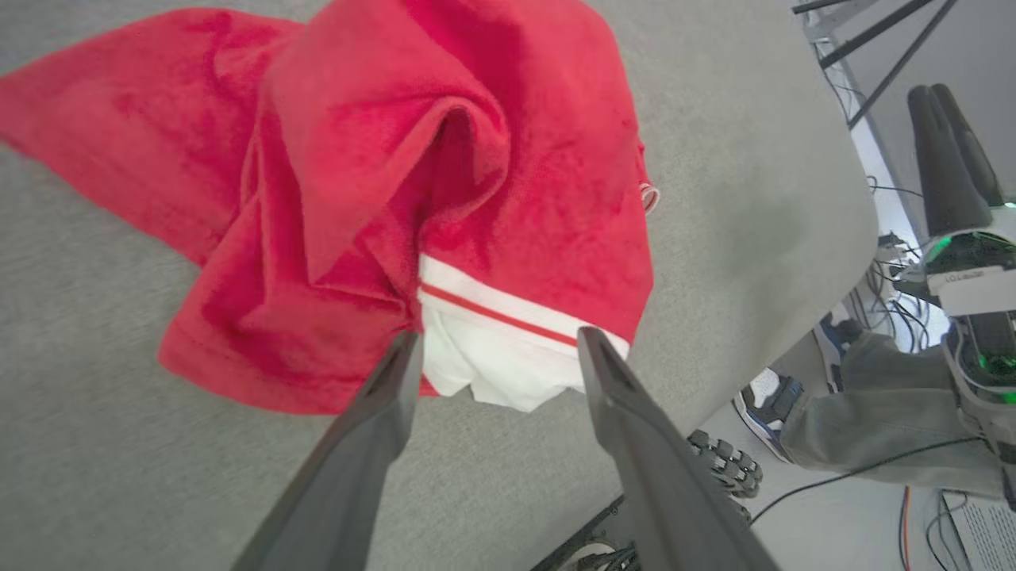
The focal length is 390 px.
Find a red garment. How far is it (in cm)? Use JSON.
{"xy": [322, 149], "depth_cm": 10.4}
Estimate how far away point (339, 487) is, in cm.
6.3
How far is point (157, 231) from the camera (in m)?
0.157
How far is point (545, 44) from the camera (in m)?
0.113
